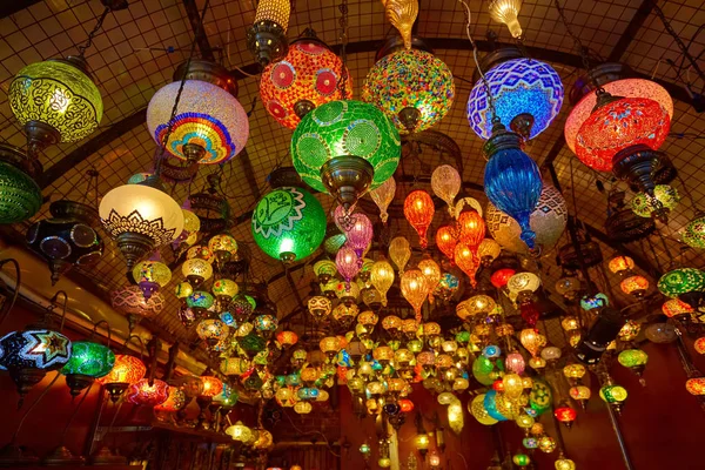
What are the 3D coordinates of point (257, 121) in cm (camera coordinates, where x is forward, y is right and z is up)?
(418, -105, 126)

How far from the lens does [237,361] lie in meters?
4.62

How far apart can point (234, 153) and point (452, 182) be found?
1.68m

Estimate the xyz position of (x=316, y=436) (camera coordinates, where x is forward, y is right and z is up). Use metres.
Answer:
(8.90, -0.85, -4.76)

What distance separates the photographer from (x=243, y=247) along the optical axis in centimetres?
430

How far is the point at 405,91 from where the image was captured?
188cm

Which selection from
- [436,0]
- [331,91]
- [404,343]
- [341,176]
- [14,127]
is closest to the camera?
[341,176]

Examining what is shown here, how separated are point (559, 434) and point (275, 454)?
6256 millimetres

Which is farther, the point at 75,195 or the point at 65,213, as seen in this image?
the point at 75,195

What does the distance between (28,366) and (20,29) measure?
2139mm

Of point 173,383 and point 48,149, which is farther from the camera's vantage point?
point 173,383

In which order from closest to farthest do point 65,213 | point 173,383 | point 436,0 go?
point 65,213
point 436,0
point 173,383

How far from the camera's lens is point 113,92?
10.2 ft

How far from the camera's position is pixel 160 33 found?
9.79ft

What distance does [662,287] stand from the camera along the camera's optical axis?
120 inches

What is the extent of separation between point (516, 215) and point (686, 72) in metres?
2.95

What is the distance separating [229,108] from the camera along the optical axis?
1768 millimetres

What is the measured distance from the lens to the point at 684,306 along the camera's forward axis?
3.69 meters

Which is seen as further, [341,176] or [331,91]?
[331,91]

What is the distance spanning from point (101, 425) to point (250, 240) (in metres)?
2.93

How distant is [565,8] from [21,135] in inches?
177

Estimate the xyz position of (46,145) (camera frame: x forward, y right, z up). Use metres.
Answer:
(1.63, -1.33, 0.39)

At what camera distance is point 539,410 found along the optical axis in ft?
24.4
